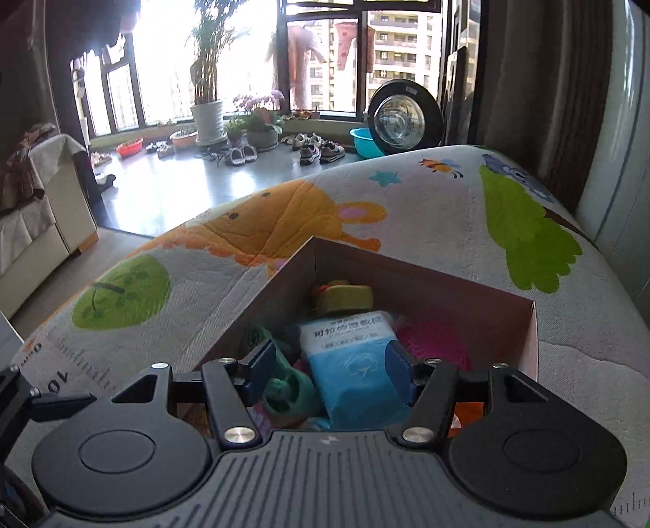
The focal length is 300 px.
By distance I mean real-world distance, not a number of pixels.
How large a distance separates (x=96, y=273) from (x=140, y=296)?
47.65 inches

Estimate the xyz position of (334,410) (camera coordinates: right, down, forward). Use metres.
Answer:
(0.003, 0.074, 0.154)

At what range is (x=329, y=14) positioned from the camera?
1757 mm

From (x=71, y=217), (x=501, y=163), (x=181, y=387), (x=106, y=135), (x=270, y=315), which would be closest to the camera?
(x=181, y=387)

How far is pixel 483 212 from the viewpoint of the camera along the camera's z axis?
1.244ft

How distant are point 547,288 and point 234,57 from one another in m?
2.966

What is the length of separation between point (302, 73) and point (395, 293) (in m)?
2.673

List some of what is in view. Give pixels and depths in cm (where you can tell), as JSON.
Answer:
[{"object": "blue packet", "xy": [349, 358], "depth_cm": 17.7}, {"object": "sofa", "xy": [36, 219]}, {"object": "round mirror", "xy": [401, 117]}, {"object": "yellow keychain toy", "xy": [345, 296], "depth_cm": 22.8}]

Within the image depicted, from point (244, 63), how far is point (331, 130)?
3.551 feet

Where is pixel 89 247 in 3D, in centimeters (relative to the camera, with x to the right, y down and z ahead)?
(-133.8, -14.9, 129.4)

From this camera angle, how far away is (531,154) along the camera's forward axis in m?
0.567

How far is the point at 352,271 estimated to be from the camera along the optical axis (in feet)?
0.832

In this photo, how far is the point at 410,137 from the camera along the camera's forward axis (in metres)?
1.533

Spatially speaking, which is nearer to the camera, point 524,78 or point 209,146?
point 524,78

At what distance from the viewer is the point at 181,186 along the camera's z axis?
1.832 m

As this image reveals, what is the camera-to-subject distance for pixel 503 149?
0.610 m

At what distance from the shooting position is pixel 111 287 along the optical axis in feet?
1.031

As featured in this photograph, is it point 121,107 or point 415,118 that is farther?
point 121,107
